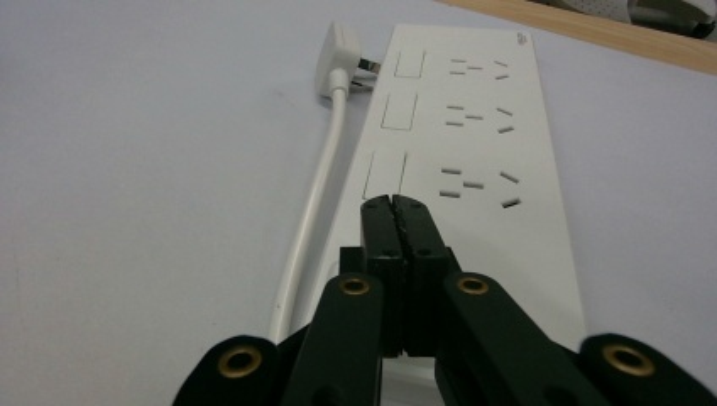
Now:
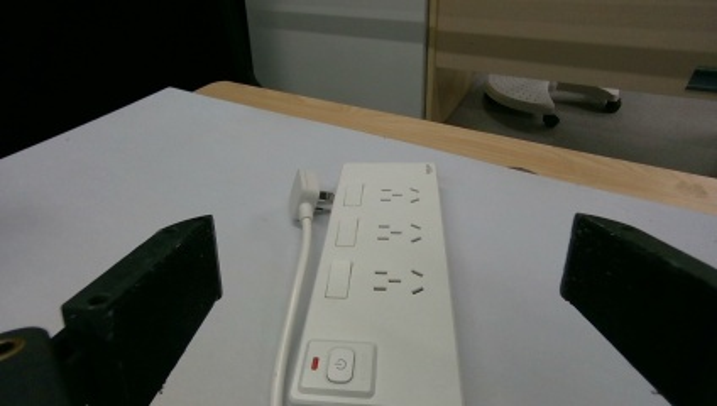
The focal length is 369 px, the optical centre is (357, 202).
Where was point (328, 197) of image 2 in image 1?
[372, 67]
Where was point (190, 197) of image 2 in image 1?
[185, 60]
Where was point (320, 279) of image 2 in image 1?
[356, 172]
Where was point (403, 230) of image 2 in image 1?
[485, 115]
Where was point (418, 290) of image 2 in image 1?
[511, 202]
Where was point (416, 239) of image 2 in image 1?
[506, 129]
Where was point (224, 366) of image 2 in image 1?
[207, 281]
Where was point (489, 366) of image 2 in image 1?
[612, 328]
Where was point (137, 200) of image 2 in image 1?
[118, 59]
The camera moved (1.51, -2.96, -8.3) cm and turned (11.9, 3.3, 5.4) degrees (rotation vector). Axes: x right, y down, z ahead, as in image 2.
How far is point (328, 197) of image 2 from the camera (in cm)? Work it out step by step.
Same point in image 1: (372, 67)
Lens distortion: small
Without the rotation = (372, 67) rotated by (-11.9, -3.3, -5.4) degrees = (342, 149)
Disparity in y = 149 - 197 = -48 px
Pixels from centre = 149 - 202 = -53 px
Depth = (focal length * move down - pixels from centre * move ahead) / disparity = (369 * (-2.96) - (-53) * (-8.3)) / (-48) = (-1092.24 - 439.9) / (-48) = -1532.14 / (-48) = 31.9 cm
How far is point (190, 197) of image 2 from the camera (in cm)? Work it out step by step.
Same point in image 1: (185, 60)
Lens distortion: small
Without the rotation = (185, 60) rotated by (-11.9, -3.3, -5.4) degrees = (159, 157)
Disparity in y = 157 - 197 = -40 px
Pixels from centre = 157 - 202 = -45 px
Depth = (focal length * move down - pixels from centre * move ahead) / disparity = (369 * (-2.96) - (-45) * (-8.3)) / (-40) = (-1092.24 - 373.5) / (-40) = -1465.74 / (-40) = 36.6 cm
